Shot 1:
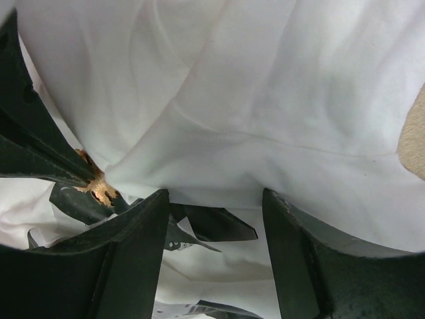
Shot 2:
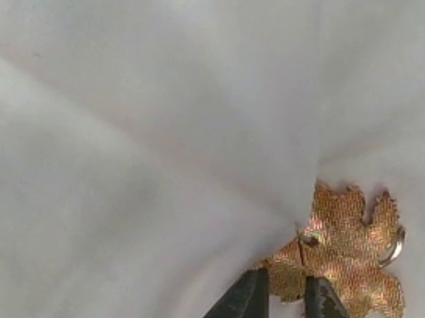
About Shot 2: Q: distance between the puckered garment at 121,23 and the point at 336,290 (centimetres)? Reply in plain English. The direct distance between the puckered garment at 121,23 and the point at 336,290 works out to 7.9 centimeters.
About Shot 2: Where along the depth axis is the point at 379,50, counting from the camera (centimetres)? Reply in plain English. In camera coordinates, the point at 379,50 has a depth of 13.3 centimeters.
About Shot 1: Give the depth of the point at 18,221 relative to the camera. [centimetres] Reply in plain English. Measured from the camera, the point at 18,221 is 22.2 centimeters away.
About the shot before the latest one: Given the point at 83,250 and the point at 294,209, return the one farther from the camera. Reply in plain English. As for the point at 83,250 and the point at 294,209, the farther away is the point at 294,209.
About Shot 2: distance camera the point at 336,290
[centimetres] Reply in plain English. The distance between the lens and the point at 336,290 is 14.7 centimeters.
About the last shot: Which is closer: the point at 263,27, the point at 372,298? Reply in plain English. From the camera's viewpoint, the closer of the point at 263,27 and the point at 372,298 is the point at 263,27.
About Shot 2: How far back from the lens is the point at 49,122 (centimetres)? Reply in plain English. The point at 49,122 sits 13.6 centimeters from the camera.
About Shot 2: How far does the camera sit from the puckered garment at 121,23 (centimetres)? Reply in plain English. Along the camera's viewing axis, the puckered garment at 121,23 is 12.9 centimeters out.
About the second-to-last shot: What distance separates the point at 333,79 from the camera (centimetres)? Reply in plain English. Along the camera's viewing axis, the point at 333,79 is 11.1 centimeters out.
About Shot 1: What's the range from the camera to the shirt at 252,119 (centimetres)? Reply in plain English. The camera is separated from the shirt at 252,119 by 12.2 centimeters.
